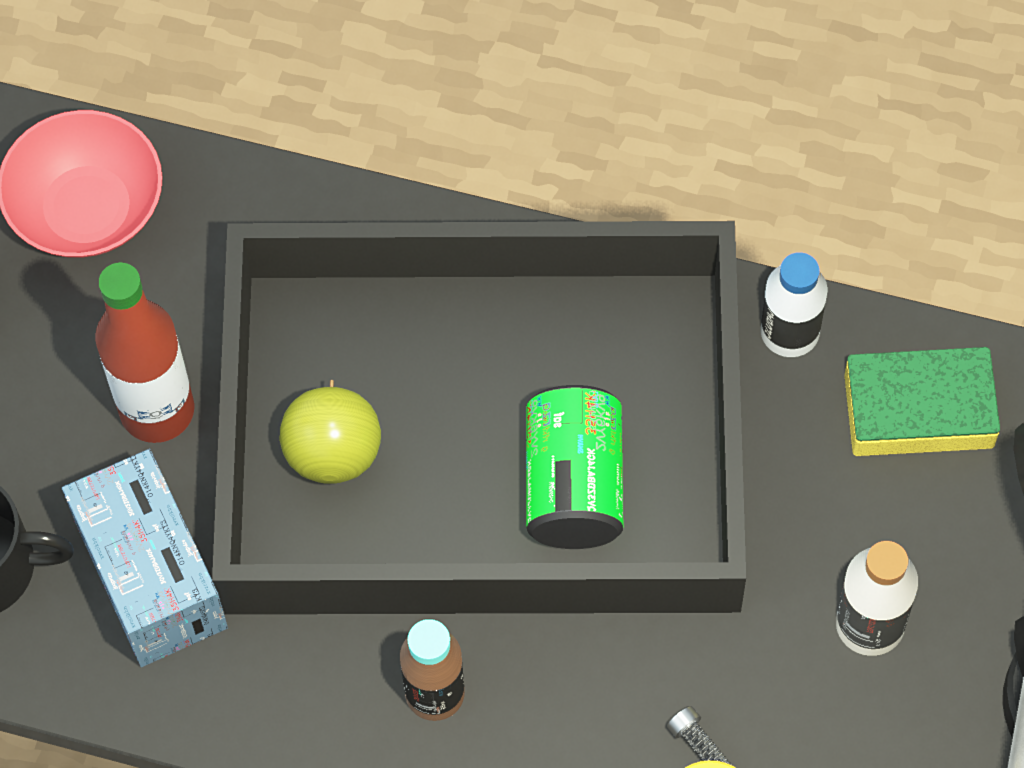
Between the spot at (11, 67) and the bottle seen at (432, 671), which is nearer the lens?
The bottle seen at (432, 671).
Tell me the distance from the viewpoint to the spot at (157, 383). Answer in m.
2.38 metres.
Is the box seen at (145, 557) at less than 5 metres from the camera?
Yes.
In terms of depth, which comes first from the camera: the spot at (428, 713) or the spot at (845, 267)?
The spot at (428, 713).
